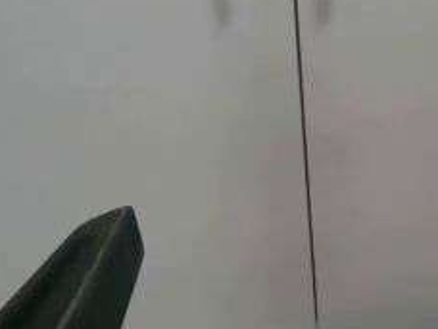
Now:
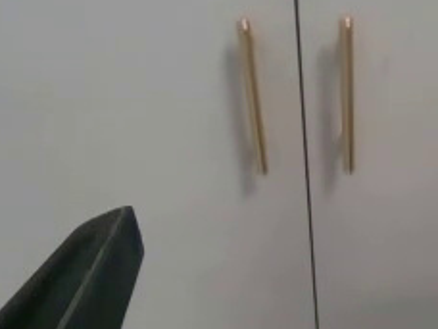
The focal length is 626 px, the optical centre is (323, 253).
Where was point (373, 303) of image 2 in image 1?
[376, 186]
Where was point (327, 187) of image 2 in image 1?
[320, 17]
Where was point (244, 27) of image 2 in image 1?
out of view
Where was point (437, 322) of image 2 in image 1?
out of view
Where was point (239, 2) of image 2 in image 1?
out of view
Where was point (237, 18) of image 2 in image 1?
out of view
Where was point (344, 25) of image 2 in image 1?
out of view
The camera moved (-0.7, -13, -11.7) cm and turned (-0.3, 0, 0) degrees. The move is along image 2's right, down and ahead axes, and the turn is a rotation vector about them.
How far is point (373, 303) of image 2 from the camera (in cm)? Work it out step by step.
Same point in image 1: (376, 186)
Lens distortion: small
Without the rotation = (376, 186) rotated by (0.3, 0, 0) degrees = (376, 183)
Shift in y = 183 - 303 = -120 px
Pixels from centre = 183 - 253 = -70 px
Depth = (focal length * move down - pixels from centre * move ahead) / shift = (626 * (-13) - (-70) * (-11.7)) / (-120) = (-8138 - 819) / (-120) = -8957 / (-120) = 74.6 cm
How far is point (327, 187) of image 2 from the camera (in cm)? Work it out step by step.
Same point in image 1: (320, 17)
Lens distortion: small
Without the rotation = (320, 17) rotated by (0.3, 0, 0) degrees = (320, 13)
Shift in y = 13 - 187 = -174 px
Pixels from centre = 13 - 253 = -240 px
Depth = (focal length * move down - pixels from centre * move ahead) / shift = (626 * (-13) - (-240) * (-11.7)) / (-174) = (-8138 - 2808) / (-174) = -10946 / (-174) = 62.9 cm
